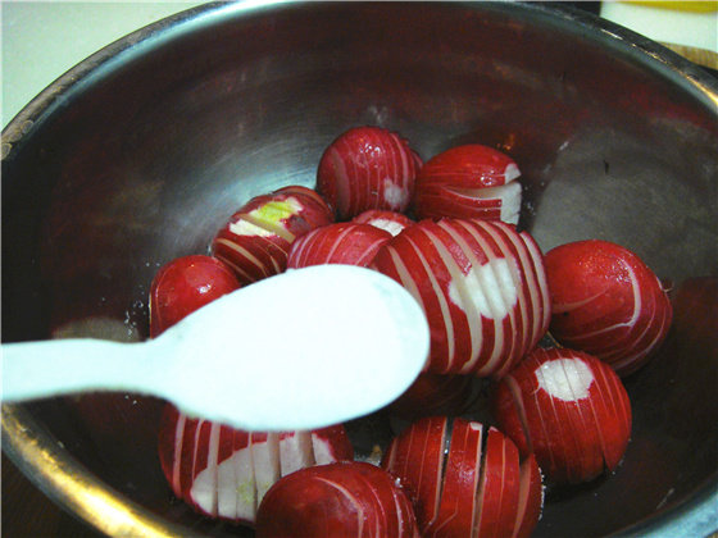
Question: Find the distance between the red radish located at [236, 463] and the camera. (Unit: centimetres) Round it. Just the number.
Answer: 18

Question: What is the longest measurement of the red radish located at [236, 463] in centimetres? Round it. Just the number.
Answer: 4

